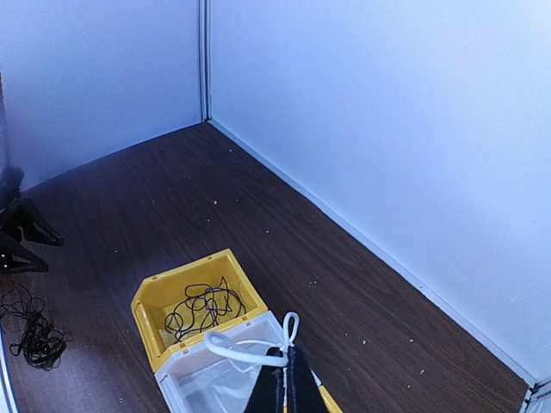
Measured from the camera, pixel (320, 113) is 574 mm away.
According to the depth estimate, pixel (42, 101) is 558 mm from the camera.
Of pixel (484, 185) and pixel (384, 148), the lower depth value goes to pixel (484, 185).
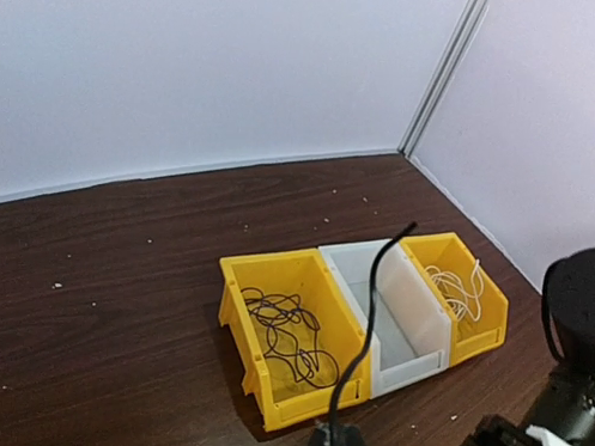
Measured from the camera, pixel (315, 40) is 629 mm away.
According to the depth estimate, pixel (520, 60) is 676 mm from the camera.
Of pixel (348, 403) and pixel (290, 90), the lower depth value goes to pixel (348, 403).
